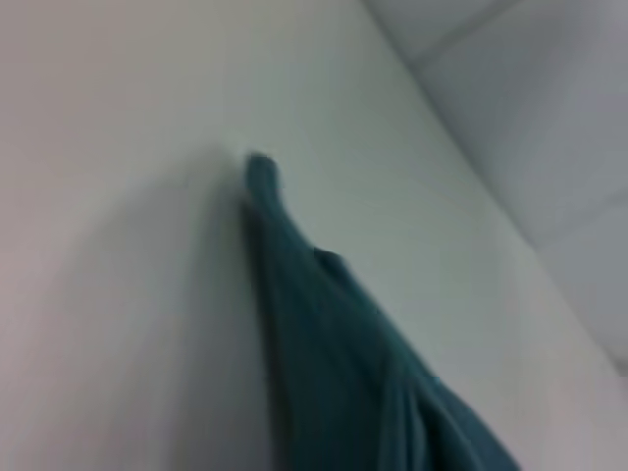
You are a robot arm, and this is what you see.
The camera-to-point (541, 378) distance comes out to 627 millimetres.
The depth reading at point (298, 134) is 420 millimetres.
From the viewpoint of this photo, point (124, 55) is 290 millimetres away.
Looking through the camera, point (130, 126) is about 266 millimetres away.
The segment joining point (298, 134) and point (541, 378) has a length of 391 millimetres.
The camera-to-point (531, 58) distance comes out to 874 millimetres.
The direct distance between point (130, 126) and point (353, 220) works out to 197 millimetres.
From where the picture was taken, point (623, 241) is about 1015 millimetres away.
